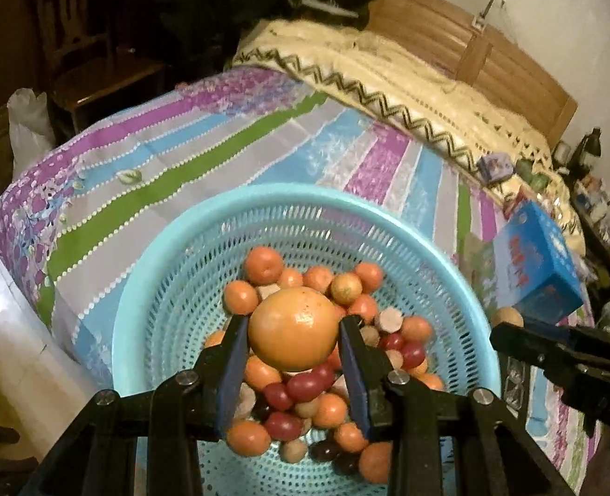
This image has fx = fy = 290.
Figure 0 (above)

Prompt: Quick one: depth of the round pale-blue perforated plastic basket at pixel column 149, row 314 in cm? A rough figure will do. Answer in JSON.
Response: {"value_cm": 18}

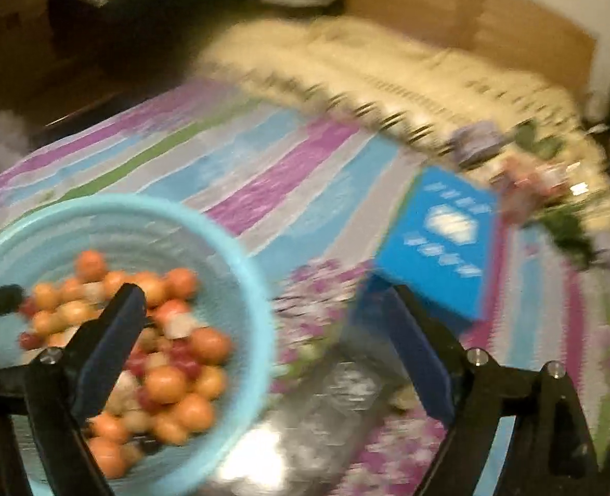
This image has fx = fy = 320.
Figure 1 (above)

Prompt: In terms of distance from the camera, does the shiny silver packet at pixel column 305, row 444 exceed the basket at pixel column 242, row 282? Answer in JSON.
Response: {"value": false}

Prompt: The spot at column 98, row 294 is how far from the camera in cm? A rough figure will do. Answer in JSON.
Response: {"value_cm": 33}

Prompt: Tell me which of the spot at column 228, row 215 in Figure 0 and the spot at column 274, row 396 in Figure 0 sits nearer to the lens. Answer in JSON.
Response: {"value": "spot at column 274, row 396 in Figure 0"}

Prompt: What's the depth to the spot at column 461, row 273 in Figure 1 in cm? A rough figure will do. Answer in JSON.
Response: {"value_cm": 21}

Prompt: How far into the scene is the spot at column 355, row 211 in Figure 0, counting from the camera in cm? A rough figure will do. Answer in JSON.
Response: {"value_cm": 33}

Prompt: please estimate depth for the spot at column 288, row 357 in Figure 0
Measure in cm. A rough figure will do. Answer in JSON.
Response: {"value_cm": 11}

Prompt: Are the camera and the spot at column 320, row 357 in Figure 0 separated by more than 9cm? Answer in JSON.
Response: {"value": true}

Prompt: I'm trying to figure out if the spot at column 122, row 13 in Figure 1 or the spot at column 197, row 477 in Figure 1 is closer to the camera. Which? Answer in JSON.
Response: {"value": "spot at column 197, row 477 in Figure 1"}

